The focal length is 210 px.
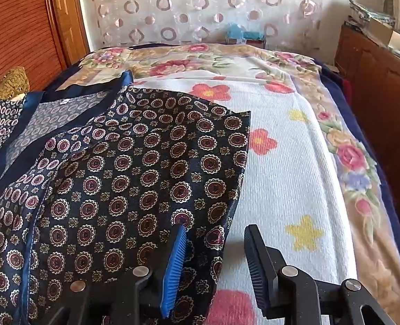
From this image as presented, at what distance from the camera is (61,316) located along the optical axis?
0.160ft

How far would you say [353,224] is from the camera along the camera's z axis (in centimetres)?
39.8

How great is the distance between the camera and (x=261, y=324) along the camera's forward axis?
0.089m

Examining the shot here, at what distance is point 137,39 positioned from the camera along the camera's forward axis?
1872mm

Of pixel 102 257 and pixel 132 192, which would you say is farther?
pixel 132 192

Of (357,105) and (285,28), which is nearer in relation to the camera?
(357,105)

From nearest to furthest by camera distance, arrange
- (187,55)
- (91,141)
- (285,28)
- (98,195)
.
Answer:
(98,195), (91,141), (187,55), (285,28)

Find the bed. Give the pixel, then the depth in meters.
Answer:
(289, 164), 0.162 meters

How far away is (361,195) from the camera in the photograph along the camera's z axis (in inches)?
17.71

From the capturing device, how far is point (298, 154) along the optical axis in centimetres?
16.9

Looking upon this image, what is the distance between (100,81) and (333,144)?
1.037 meters

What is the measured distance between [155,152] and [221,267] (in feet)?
0.348

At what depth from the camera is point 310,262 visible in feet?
0.355

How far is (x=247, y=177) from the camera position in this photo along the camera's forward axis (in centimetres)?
15.6

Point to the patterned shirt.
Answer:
[133,178]

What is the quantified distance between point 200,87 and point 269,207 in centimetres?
17.6

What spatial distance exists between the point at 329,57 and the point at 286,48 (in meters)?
0.452

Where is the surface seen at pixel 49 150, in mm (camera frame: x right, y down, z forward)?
(-154, -15, 183)

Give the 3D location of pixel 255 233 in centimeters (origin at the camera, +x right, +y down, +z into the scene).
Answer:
(2.6, 3.4, 9.7)
